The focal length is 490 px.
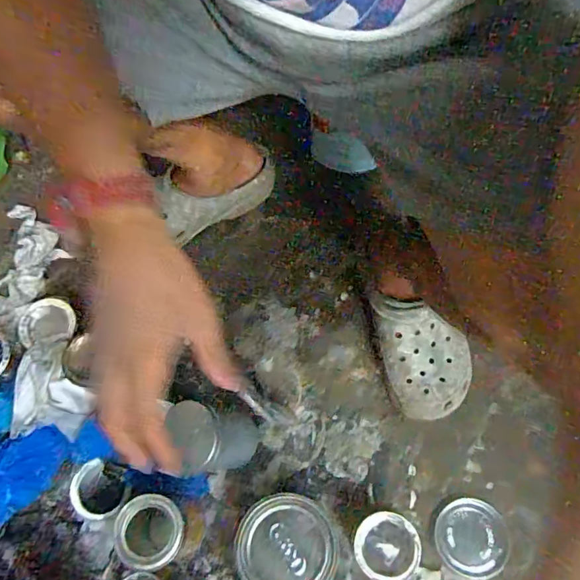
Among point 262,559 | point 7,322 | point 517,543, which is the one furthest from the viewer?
point 7,322

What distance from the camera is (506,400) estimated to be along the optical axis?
634 mm

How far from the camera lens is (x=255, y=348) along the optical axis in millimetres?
700

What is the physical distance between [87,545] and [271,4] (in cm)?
63.0

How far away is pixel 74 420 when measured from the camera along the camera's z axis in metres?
0.606

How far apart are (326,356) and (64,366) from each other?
0.343 meters

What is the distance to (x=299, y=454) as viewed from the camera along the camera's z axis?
64.7 centimetres

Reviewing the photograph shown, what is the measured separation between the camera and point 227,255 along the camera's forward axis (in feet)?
2.412

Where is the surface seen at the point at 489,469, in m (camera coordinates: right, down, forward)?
(0.259, 0.232, 0.620)

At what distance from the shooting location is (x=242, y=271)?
735mm

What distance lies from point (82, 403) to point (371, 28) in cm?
51.9

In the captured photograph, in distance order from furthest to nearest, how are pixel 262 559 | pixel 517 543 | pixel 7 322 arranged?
1. pixel 7 322
2. pixel 517 543
3. pixel 262 559

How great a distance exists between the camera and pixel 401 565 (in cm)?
53.4

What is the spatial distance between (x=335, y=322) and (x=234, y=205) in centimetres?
23.3

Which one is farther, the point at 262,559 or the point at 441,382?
the point at 441,382

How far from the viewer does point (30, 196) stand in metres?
0.800

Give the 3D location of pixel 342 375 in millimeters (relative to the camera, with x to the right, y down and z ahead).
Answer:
(74, 122, 685)

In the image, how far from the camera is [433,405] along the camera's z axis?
2.043ft

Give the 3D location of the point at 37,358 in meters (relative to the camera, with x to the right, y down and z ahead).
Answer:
(-0.310, 0.085, 0.601)

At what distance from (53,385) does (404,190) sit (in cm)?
45.9

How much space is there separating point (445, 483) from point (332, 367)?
21.2 cm

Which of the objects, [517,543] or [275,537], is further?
[517,543]

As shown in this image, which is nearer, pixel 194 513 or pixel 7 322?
pixel 194 513
